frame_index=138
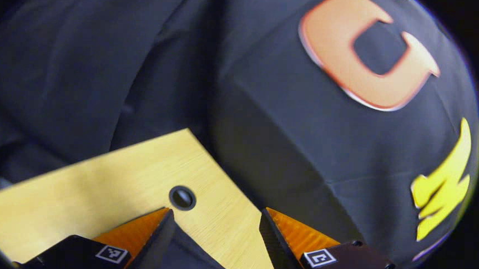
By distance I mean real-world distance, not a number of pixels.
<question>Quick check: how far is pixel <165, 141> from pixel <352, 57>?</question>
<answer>About 43.5 cm.</answer>
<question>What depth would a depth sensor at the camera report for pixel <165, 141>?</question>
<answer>About 36.1 cm.</answer>
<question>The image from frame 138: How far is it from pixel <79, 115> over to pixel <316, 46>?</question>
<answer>About 75.8 cm.</answer>
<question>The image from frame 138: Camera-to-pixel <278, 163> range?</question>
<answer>About 36.9 cm.</answer>
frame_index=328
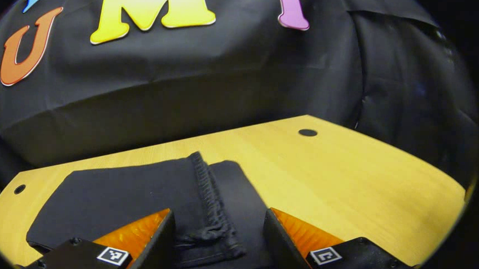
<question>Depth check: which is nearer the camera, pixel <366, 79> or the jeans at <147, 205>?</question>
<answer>The jeans at <147, 205>.</answer>
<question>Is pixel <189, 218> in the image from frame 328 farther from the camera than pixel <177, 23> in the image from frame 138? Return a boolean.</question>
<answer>False</answer>
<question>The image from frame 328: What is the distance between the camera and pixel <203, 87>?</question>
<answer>About 45.5 cm.</answer>
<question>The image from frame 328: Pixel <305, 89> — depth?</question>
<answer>About 60.7 cm.</answer>
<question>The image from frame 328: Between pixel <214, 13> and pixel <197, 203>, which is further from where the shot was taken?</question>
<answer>Pixel <214, 13>.</answer>
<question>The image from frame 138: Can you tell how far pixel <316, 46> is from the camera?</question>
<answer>About 28.1 cm.</answer>
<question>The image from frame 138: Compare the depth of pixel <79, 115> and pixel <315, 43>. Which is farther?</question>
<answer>Pixel <79, 115>.</answer>
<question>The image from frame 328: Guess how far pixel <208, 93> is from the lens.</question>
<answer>About 46.7 cm.</answer>
